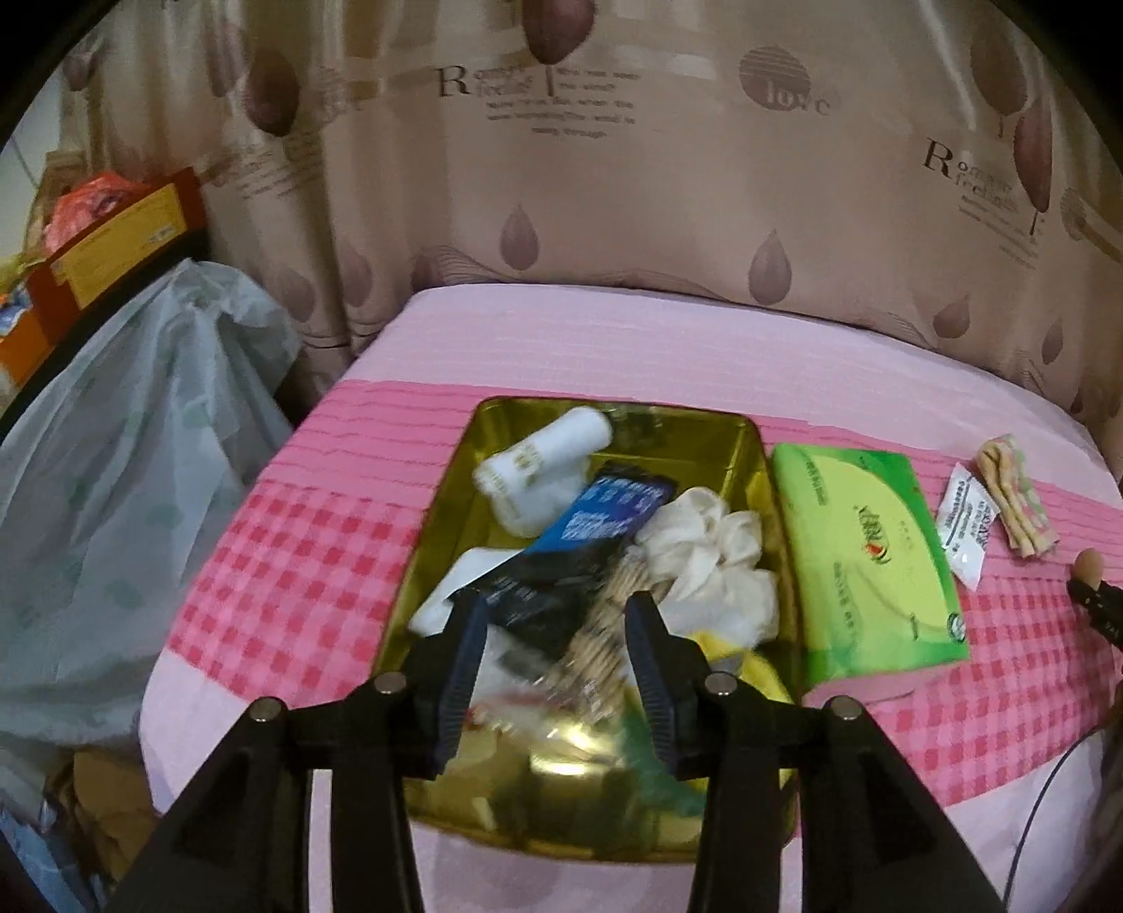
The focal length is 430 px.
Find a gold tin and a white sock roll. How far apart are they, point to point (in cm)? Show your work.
Gold tin: at (762, 457), depth ~ 21.7 cm
White sock roll: at (537, 457), depth ~ 21.3 cm
Difference in the image plane ~ 12.3 cm
Depth difference = 21.7 - 21.3 = 0.4 cm
Distance = sqrt(difference in the image plane**2 + depth difference**2) = sqrt(12.3**2 + 0.4**2) = 12.3 cm
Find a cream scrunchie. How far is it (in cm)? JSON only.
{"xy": [709, 555], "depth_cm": 18.2}
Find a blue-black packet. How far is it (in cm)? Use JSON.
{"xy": [597, 534], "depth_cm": 20.3}
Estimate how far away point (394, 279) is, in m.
0.474
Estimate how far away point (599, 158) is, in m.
0.338
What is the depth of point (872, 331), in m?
0.402
